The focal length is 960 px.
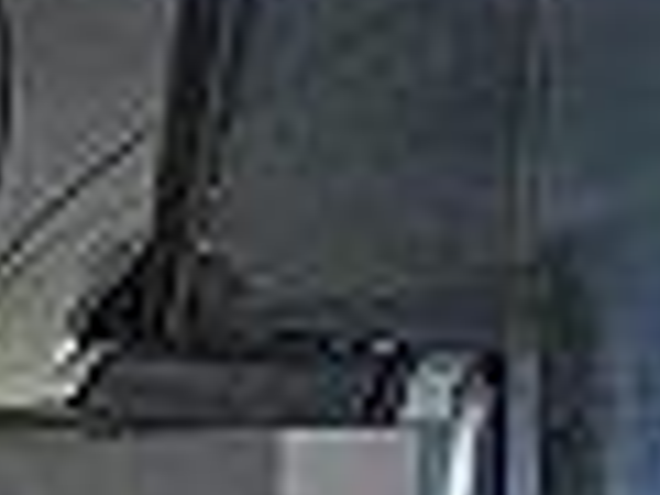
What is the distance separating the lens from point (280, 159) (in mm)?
502

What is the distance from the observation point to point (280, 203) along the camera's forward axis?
1.615 ft

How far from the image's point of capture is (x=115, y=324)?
461mm

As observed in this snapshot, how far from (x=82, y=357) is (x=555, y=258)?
0.661 ft

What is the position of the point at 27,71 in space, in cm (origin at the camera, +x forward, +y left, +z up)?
(54.0, 16.5, 9.5)

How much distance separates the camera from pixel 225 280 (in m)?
0.487

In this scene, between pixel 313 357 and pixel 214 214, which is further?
pixel 214 214

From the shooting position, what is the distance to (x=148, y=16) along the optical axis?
1.710 ft

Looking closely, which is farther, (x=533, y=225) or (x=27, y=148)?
(x=27, y=148)

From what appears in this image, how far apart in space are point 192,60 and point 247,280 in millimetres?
123

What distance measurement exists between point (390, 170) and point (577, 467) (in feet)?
0.574

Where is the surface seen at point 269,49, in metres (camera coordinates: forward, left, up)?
(0.533, 0.032, 0.106)

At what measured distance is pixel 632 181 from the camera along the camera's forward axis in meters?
0.404

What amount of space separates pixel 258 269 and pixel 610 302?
17.6 cm

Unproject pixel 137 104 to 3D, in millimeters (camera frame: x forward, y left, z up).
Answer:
(508, 99, 73)

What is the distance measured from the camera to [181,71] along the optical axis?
1.679 ft

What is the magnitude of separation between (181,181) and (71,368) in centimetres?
14.0

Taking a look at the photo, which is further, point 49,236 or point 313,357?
point 49,236

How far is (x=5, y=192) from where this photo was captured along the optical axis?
52.4 centimetres

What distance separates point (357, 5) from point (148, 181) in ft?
0.476

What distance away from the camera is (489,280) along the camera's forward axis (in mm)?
439
